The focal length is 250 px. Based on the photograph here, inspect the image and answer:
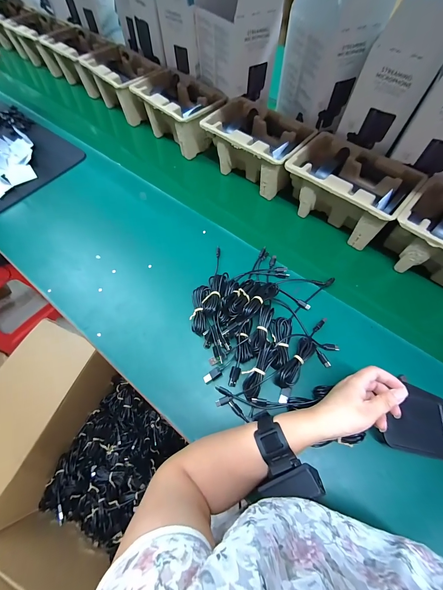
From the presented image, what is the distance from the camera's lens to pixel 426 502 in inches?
13.43

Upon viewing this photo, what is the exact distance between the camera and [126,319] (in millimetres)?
460

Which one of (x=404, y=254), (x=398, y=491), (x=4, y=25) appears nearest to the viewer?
(x=398, y=491)

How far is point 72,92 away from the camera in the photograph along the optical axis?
2.995ft

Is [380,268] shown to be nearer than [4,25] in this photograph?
Yes

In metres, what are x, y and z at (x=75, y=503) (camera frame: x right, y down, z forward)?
(-0.408, 0.580, 0.685)

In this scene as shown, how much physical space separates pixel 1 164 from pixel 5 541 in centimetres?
93.1

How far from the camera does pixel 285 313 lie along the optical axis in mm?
453

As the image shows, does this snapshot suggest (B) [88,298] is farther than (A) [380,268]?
No

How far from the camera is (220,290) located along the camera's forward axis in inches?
17.94

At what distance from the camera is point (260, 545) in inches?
7.19

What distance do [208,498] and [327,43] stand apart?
0.77 meters

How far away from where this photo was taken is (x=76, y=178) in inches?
24.64

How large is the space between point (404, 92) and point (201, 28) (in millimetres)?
466

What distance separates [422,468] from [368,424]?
16.3 cm

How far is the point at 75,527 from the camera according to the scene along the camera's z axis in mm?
688

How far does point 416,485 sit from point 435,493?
0.082ft

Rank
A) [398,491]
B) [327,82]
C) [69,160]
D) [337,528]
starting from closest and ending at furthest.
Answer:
[337,528], [398,491], [327,82], [69,160]

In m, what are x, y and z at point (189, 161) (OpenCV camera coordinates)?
(-0.089, -0.372, 0.692)

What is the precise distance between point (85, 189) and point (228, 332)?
51.6 centimetres

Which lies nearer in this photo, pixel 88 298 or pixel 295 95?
pixel 88 298

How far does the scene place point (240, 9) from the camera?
1.597ft

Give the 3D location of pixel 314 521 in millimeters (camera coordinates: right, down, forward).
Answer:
(86, 210, 231)
